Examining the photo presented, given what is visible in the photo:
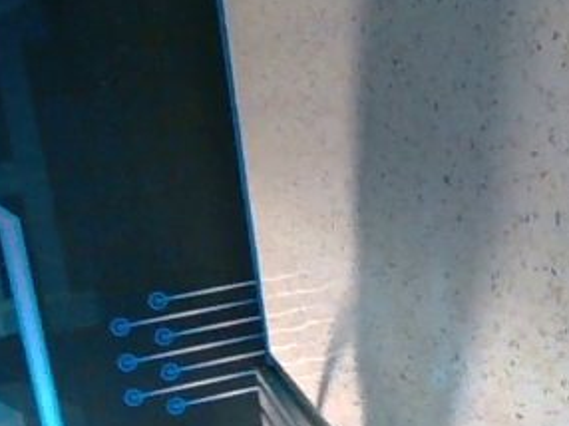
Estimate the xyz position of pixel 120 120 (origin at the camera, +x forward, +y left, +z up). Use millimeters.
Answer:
(715, 149, 83)

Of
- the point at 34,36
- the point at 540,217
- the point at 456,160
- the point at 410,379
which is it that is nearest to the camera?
the point at 540,217

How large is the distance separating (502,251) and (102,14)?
0.523 m

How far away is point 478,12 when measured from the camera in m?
0.263

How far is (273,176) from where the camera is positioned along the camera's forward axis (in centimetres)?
58.4

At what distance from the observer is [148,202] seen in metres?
0.731

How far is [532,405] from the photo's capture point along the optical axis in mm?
266

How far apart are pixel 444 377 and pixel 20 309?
1.604 ft

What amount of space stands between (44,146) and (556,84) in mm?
557

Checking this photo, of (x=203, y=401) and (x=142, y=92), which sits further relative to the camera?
(x=203, y=401)

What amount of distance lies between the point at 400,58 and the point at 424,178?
0.051 metres

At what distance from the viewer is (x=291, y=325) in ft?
1.982

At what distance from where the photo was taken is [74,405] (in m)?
0.736

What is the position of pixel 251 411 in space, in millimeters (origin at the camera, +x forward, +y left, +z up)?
(783, 33, -201)

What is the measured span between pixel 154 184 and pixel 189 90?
3.64 inches

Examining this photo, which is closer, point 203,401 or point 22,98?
point 22,98

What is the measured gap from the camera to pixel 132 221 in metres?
0.729

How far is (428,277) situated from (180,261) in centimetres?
44.0

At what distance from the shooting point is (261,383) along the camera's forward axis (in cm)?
75.5

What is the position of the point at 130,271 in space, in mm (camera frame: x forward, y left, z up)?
(734, 145, -56)

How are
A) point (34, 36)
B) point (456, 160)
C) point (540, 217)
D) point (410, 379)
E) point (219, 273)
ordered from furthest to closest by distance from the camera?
point (219, 273), point (34, 36), point (410, 379), point (456, 160), point (540, 217)

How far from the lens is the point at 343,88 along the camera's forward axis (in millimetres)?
402

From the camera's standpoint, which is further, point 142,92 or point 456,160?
point 142,92
